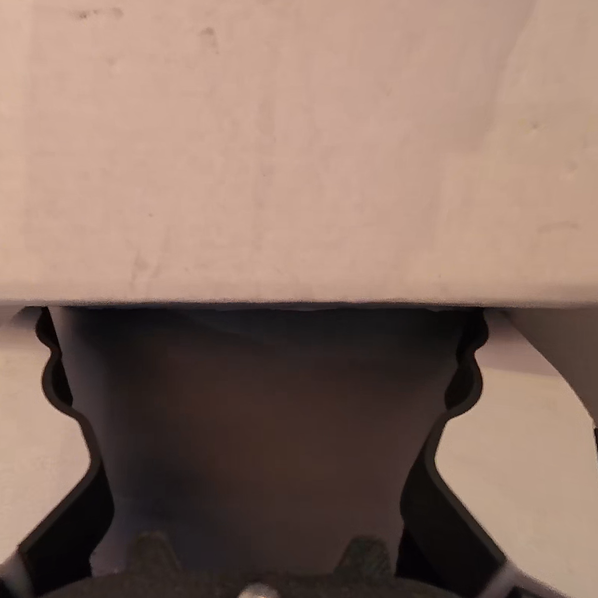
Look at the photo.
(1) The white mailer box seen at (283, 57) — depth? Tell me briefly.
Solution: The range from the camera to the white mailer box seen at (283, 57) is 8.8 cm.
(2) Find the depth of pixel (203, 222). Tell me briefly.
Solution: The range from the camera to pixel (203, 222) is 8.6 cm.
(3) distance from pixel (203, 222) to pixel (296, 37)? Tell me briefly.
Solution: The segment joining pixel (203, 222) and pixel (296, 37) has a length of 4.2 cm.
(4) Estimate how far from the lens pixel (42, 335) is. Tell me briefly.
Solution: The camera sees pixel (42, 335) at a depth of 9.9 cm.
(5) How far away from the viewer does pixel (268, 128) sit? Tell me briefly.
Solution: From the viewpoint of this photo, pixel (268, 128) is 8.7 cm away.
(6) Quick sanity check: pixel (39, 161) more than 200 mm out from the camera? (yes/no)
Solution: no
